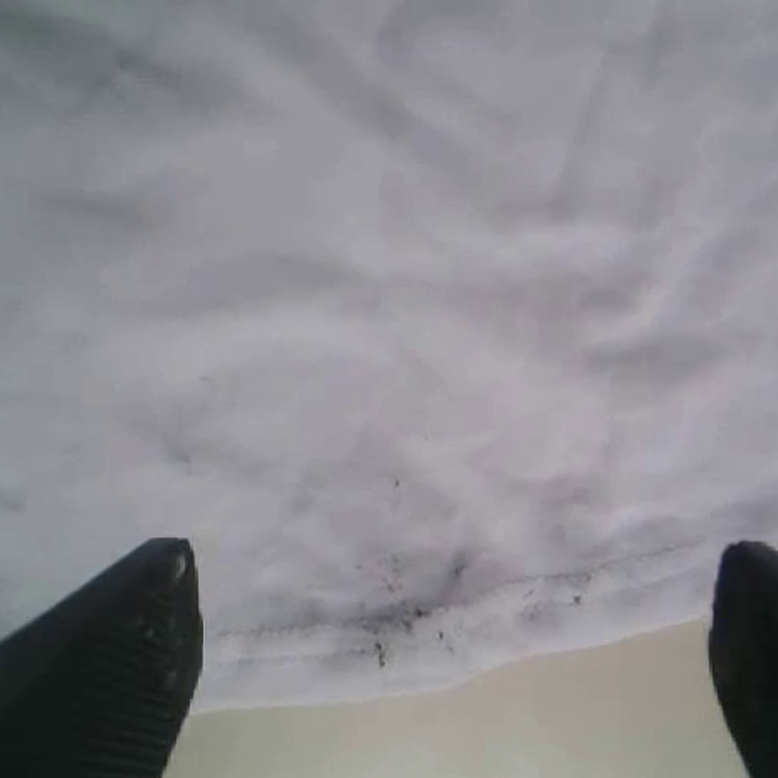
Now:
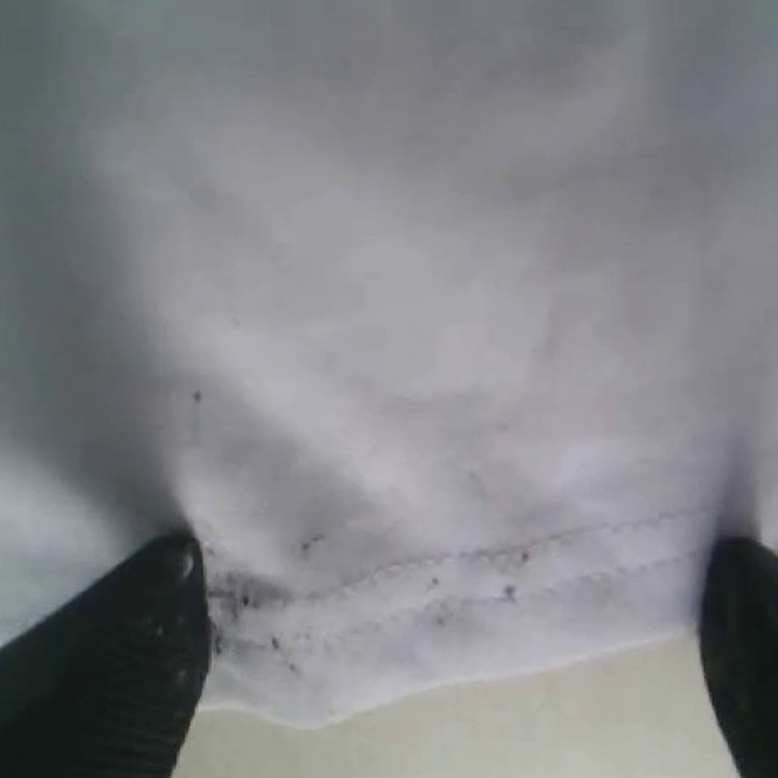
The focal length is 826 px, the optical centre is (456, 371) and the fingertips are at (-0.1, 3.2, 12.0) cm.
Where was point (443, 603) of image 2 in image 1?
[535, 606]
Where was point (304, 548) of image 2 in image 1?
[456, 573]
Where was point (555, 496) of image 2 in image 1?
[608, 541]
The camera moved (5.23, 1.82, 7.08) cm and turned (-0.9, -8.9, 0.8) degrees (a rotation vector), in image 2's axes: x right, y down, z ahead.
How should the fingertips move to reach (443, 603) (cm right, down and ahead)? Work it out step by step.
Same point in image 1: (535, 606)
Lens distortion: small
Without the rotation = (535, 606) rotated by (0.9, 8.9, -0.8) degrees = (670, 596)
Disparity in x = 670 - 443 = 227 px
Pixels from centre = 670 - 456 = 214 px
Depth = (focal length * move right - pixels from centre * move ahead) / disparity = (826 * 5.23 - 214 * 7.08) / 227 = (4319.98 - 1515.12) / 227 = 2804.86 / 227 = 12.4 cm
Right of the camera = (x - centre x) * depth / focal length = (443 - 456) * 12.4 / 826 = -0.2 cm
Down from the camera = (y - centre y) * depth / focal length = (603 - 371) * 12.4 / 826 = 3.5 cm
Offset = (right, down, depth) - fingertips = (-0.2, 3.5, 12.4) - (-0.1, 3.2, 12.0) = (-0.1, 0.3, 0.4) cm
Is that point where the fingertips would close? yes
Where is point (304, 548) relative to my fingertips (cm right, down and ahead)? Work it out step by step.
Same point in image 1: (456, 573)
Lens distortion: small
Without the rotation = (456, 573) rotated by (0.9, 8.9, -0.8) degrees = (588, 561)
Disparity in x = 588 - 304 = 284 px
Pixels from centre = 588 - 456 = 132 px
Depth = (focal length * move right - pixels from centre * move ahead) / disparity = (826 * 5.23 - 132 * 7.08) / 284 = (4319.98 - 934.56) / 284 = 3385.42 / 284 = 11.9 cm
Right of the camera = (x - centre x) * depth / focal length = (304 - 456) * 11.9 / 826 = -2.2 cm
Down from the camera = (y - centre y) * depth / focal length = (548 - 371) * 11.9 / 826 = 2.6 cm
Offset = (right, down, depth) - fingertips = (-2.2, 2.6, 11.9) - (-0.1, 3.2, 12.0) = (-2.1, -0.6, -0.1) cm
Is that point where the fingertips would close? maybe
